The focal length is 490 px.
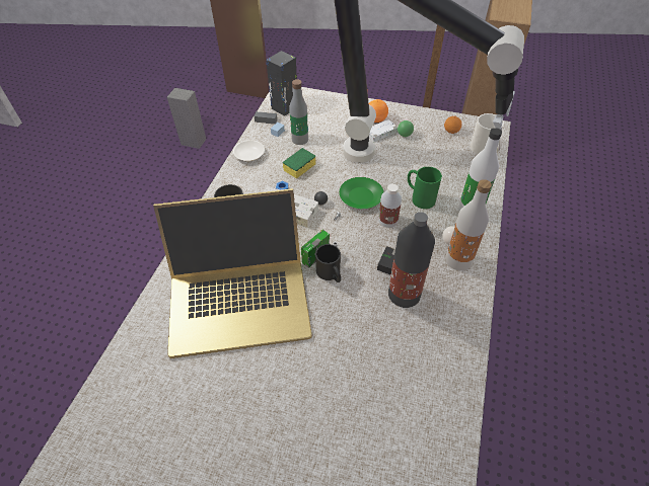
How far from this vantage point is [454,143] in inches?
67.91

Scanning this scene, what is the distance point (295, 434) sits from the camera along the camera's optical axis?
1094mm

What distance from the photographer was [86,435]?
3.593 feet

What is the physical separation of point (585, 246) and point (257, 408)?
2.178 m

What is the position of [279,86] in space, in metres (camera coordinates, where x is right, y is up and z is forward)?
(-0.161, 0.557, 1.741)

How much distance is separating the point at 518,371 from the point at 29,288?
7.850 feet

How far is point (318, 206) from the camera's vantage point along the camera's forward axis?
1.537 metres

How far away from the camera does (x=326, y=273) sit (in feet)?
4.377

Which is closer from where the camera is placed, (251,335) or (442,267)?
(251,335)

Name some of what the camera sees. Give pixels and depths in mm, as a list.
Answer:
- bottle (469, 230): 1244 mm
- sponge (299, 163): 1606 mm
- mug (423, 189): 1467 mm

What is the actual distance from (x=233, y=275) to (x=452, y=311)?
0.600m

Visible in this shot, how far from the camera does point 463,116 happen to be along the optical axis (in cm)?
182.0

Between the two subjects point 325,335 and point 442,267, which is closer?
point 325,335

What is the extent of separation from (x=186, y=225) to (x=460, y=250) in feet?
2.401

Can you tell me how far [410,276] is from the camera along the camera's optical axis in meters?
1.191

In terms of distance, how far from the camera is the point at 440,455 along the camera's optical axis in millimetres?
1064

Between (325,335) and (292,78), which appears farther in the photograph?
(292,78)

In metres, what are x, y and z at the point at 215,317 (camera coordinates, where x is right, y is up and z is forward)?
(-0.283, -0.194, 1.272)
